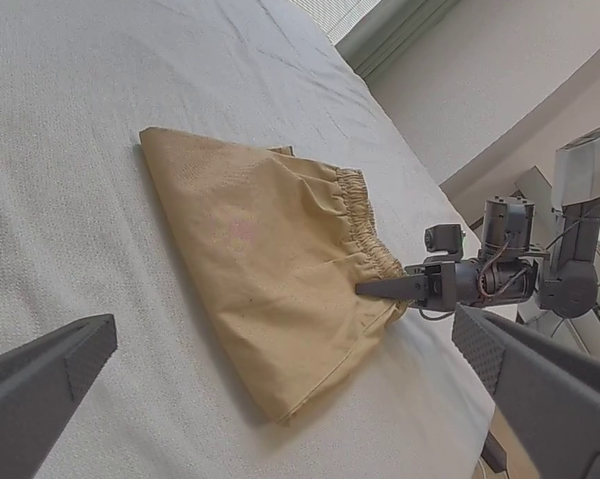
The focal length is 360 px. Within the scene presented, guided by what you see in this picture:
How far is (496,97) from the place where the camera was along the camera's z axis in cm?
174.5

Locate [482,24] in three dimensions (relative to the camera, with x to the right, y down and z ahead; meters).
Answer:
(1.063, -1.144, 1.679)

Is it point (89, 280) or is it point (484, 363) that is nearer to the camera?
point (484, 363)

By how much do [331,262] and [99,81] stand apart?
0.290 meters

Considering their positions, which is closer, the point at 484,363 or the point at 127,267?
the point at 484,363

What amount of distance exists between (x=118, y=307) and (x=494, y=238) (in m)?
0.384

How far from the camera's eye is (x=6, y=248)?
0.179m

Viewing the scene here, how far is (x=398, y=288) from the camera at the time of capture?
0.384 m

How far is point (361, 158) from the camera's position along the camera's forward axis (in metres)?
0.720

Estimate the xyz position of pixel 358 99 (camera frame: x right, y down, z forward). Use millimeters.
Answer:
(188, -430, 1069)

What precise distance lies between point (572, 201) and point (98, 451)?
1.582ft

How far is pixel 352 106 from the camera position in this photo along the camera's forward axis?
0.948m

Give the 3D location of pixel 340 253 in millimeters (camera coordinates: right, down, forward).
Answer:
(43, 16, 396)

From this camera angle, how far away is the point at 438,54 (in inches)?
72.11

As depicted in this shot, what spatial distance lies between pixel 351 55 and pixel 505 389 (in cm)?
198.0

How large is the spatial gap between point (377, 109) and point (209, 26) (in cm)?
80.0

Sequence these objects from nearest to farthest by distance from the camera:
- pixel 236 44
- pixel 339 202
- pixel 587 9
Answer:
1. pixel 339 202
2. pixel 236 44
3. pixel 587 9

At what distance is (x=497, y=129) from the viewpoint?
5.870ft

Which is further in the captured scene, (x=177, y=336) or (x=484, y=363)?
(x=177, y=336)

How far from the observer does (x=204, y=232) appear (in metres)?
0.271

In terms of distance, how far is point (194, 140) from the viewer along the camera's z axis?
1.021 feet

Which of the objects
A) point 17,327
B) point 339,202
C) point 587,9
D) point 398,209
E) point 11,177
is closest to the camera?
point 17,327

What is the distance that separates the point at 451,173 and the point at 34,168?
2060 mm
